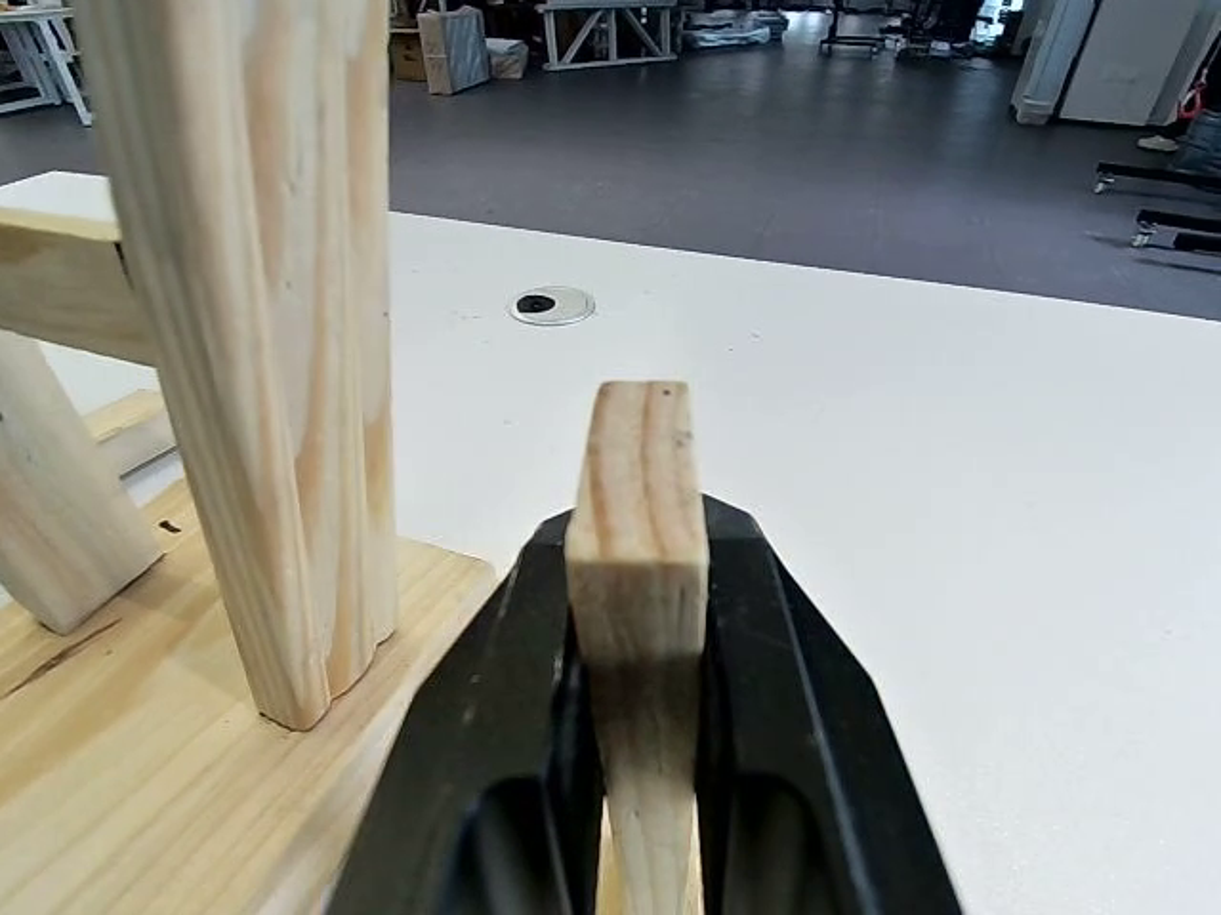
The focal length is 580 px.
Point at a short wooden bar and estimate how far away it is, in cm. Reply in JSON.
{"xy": [640, 517], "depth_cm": 6.0}
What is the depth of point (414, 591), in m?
0.155
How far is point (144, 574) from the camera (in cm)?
17.3
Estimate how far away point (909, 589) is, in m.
0.203
